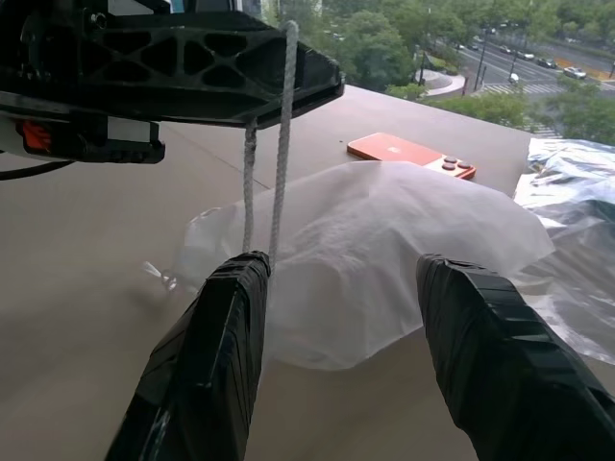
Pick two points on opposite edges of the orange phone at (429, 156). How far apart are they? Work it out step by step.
Physical size ≈ 15.3 cm
Edges: (352, 141), (472, 165)
Size in the image = √((472 − 352)² + (165 − 141)²) = 122 px
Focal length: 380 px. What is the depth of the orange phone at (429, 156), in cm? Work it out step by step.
Distance from the camera = focal length × physical size / size in the image = 380 × 15.3 / 122 = 47.7 cm
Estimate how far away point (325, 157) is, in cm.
47.6
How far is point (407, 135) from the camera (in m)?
0.526
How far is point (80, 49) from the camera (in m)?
0.100
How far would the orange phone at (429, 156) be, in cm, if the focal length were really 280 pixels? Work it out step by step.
Distance from the camera = focal length × physical size / size in the image = 280 × 15.3 / 122 = 35.1 cm
